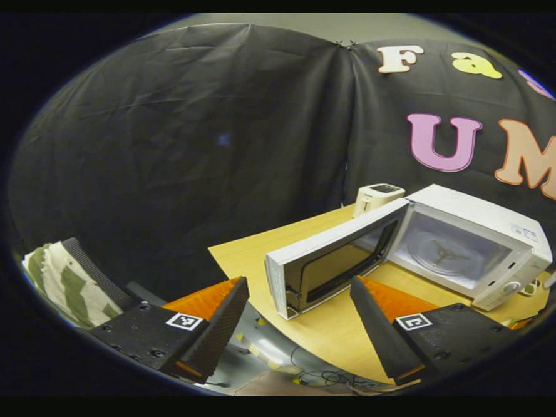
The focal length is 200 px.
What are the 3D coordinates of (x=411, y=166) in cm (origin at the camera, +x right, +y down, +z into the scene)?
(54.2, -19.8, 67.5)

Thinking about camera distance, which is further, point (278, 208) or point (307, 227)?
point (278, 208)

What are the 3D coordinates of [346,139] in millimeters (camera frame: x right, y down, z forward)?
(326, -384, 877)

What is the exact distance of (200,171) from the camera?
2.144 ft

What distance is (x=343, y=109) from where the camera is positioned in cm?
79.2

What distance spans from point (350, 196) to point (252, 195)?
51.3 cm

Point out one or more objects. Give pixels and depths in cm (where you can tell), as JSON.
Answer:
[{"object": "white microwave", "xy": [483, 230]}, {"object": "wooden table", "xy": [332, 330], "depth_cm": 30.5}]

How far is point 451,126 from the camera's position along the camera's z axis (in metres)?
0.456

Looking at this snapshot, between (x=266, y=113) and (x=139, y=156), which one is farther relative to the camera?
(x=266, y=113)

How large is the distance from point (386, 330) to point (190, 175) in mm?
706

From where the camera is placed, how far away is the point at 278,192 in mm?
825

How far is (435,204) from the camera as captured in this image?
32.5cm

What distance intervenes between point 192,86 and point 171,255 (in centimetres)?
71.8

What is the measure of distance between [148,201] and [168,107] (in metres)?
0.367

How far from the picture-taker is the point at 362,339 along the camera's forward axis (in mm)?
271

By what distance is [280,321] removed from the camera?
335 millimetres

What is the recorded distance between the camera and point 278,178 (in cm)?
80.3

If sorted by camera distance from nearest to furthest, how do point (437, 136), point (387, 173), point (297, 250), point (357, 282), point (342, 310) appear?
point (357, 282) → point (297, 250) → point (342, 310) → point (437, 136) → point (387, 173)
